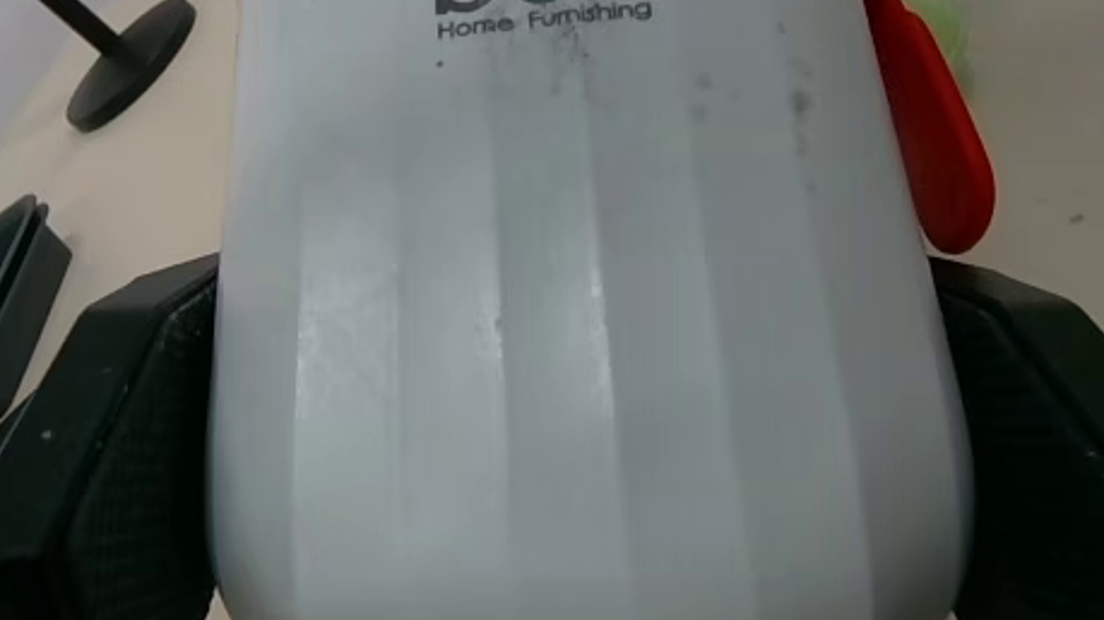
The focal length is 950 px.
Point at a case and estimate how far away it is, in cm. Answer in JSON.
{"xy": [580, 349], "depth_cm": 6.6}
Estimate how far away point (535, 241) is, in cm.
6.9
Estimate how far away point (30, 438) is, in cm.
6.5
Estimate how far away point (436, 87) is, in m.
0.08
